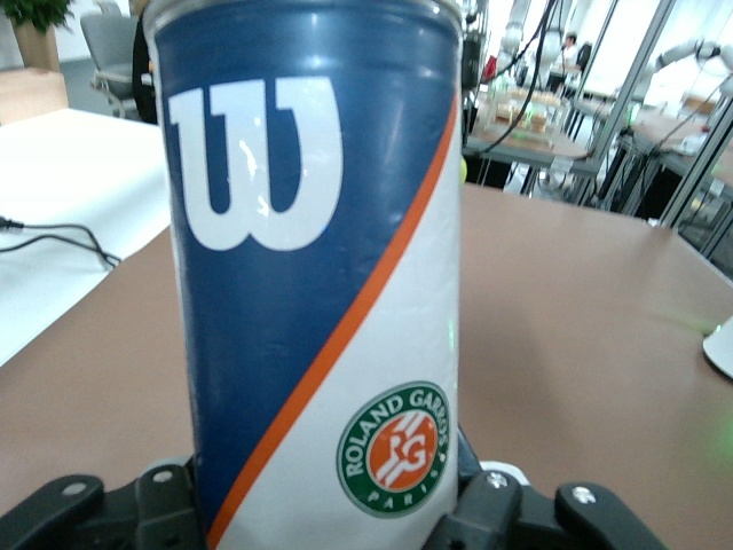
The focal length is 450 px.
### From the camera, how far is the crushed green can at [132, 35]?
not in view

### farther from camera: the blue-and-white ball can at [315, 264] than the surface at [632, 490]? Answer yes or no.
no

